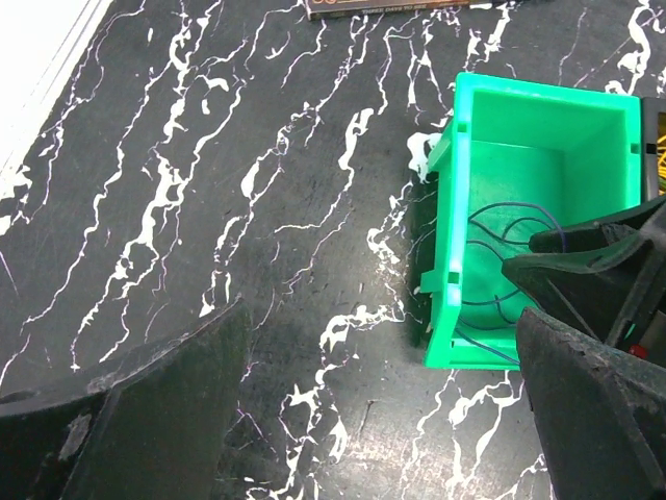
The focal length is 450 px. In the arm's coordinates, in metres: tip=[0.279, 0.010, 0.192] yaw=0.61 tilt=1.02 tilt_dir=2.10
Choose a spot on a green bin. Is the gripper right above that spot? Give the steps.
Green bin: at (537, 146)
Where the gripper would land: (352, 312)
Gap right in the image ≈ 0.141 m
Gap up in the image ≈ 0.127 m
Image right, in the arm's axes = (cos(yaw), sin(yaw)) = (cos(0.61), sin(0.61)) = (0.820, 0.573)
Image up, in the arm's axes = (-sin(yaw), cos(yaw)) = (-0.573, 0.820)
Move = gap right × image right + gap up × image up = 0.141 × (0.820, 0.573) + 0.127 × (-0.573, 0.820) = (0.043, 0.185) m
New position = tip + move = (0.279, 0.010) + (0.043, 0.185) = (0.322, 0.195) m
Distance to move = √(0.043² + 0.185²) = 0.190 m
Lined up (within 0.02 m)? 0.190 ≥ 0.02, so no
